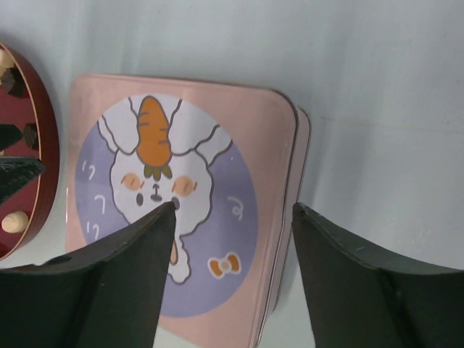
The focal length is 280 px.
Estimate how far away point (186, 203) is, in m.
0.194
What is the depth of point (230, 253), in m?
0.183
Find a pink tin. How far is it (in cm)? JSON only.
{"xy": [220, 148], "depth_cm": 17.9}
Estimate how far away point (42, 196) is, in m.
0.322
